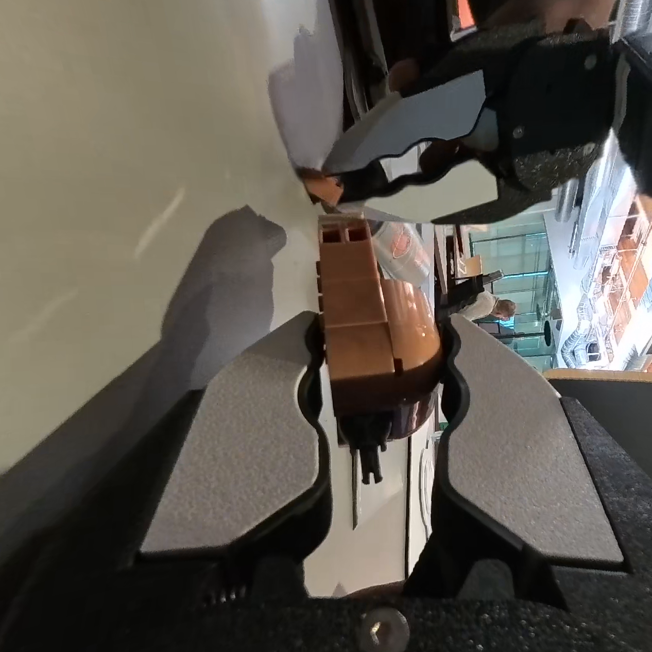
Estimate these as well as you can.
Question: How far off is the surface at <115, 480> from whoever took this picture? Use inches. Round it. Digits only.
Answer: 3

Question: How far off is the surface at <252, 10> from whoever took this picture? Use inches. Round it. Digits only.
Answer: 7

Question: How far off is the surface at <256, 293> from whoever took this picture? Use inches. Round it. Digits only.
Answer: 7

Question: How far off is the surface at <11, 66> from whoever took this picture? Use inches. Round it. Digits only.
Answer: 4

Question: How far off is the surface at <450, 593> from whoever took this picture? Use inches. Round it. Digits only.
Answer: 4

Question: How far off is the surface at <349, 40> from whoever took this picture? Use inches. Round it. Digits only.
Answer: 13

